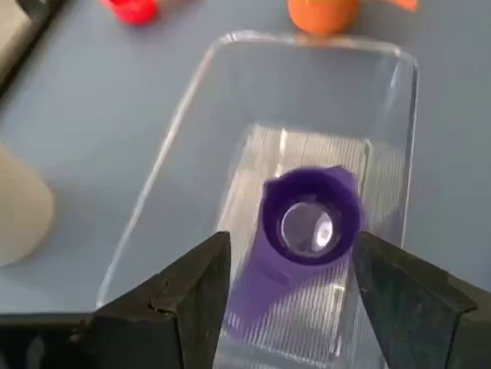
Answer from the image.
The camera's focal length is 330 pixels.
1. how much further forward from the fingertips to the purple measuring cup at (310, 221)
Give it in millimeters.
153mm from the fingertips.
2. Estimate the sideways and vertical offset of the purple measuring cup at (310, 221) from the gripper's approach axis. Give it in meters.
Move 0.029m right and 0.065m down.
